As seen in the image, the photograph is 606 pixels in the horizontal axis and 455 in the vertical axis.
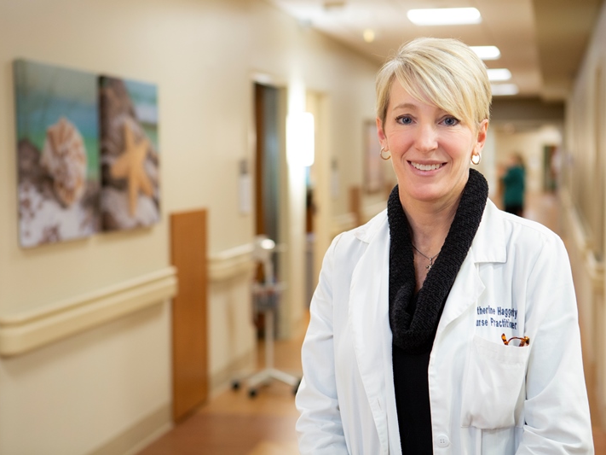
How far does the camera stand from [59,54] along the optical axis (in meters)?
3.68

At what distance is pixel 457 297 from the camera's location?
1597mm

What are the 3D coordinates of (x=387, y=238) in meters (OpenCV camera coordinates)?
(0.20, 0.03, 1.79)

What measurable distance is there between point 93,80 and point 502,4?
3.99 metres

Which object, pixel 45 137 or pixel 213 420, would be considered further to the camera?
pixel 213 420

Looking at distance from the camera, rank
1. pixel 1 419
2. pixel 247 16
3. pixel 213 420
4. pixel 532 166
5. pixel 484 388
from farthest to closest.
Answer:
1. pixel 532 166
2. pixel 247 16
3. pixel 213 420
4. pixel 1 419
5. pixel 484 388

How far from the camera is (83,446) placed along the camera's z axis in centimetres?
400

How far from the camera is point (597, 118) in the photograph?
6.66 meters

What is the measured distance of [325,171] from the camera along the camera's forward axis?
8633mm

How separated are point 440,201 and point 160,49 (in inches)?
135

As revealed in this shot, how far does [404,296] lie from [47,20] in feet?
8.58

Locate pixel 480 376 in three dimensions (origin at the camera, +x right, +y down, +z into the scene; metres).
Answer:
(0.35, 0.30, 1.55)

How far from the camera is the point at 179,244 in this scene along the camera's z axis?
5.04m

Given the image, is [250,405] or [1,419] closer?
[1,419]

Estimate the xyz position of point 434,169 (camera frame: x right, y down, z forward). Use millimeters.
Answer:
(275, -122, 1624)

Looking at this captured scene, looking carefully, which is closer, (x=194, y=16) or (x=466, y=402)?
(x=466, y=402)

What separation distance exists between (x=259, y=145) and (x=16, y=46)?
4114 mm

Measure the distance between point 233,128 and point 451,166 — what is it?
4.49 m

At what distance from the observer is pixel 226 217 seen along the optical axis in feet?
19.4

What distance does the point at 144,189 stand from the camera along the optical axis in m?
4.52

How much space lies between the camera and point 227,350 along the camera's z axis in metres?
6.01

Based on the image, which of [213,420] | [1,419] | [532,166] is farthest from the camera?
[532,166]

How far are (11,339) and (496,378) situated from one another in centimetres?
240
